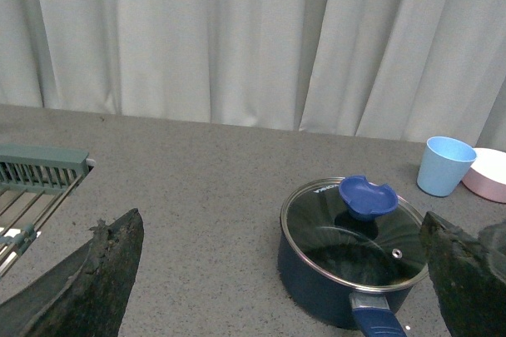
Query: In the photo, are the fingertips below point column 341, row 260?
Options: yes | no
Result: no
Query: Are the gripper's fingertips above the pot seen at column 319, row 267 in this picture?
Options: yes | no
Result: yes
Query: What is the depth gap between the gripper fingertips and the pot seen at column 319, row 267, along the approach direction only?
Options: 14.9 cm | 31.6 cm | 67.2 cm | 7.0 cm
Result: 14.9 cm
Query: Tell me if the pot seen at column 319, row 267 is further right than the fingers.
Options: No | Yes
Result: Yes
